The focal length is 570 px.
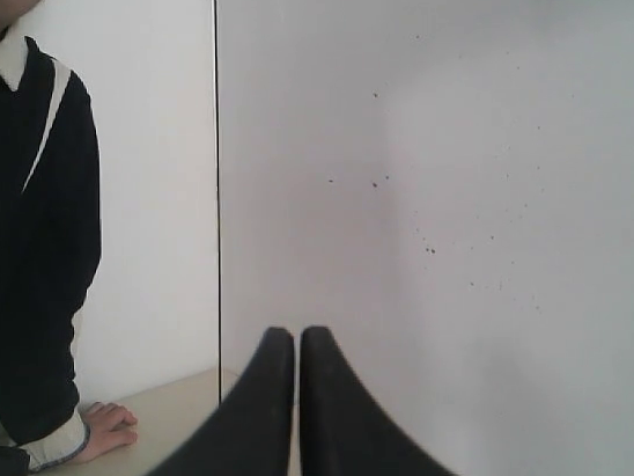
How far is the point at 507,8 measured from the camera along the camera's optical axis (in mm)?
688

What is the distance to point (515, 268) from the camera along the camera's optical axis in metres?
0.721

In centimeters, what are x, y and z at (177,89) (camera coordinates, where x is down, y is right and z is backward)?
(-28.8, -27.1, -109.6)

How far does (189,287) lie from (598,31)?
0.839 metres

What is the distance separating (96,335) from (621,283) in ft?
2.693

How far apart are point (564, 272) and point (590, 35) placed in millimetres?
266

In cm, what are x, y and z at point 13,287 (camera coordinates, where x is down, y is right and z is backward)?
(7.1, -43.7, -82.2)

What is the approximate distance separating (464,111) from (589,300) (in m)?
0.276

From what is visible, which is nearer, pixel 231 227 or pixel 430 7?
pixel 430 7

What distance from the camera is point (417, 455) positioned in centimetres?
7.5

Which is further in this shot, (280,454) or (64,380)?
(64,380)

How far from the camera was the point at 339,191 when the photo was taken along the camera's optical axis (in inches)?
36.67

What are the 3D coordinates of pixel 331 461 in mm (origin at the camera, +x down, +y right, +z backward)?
(27, 2, -71)

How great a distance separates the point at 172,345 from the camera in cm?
113.9

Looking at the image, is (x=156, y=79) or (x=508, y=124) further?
(x=156, y=79)

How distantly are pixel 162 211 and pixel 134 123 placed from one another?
0.565 feet

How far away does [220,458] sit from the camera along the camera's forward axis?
0.071 metres

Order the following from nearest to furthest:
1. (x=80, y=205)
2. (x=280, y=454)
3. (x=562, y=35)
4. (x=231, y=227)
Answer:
(x=280, y=454) < (x=562, y=35) < (x=80, y=205) < (x=231, y=227)

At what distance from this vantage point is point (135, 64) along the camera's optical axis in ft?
3.367

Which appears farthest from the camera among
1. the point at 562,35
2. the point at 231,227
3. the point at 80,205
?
the point at 231,227

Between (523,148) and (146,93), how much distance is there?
27.06 inches

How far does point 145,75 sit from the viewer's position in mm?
1043

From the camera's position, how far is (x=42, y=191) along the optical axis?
791 mm
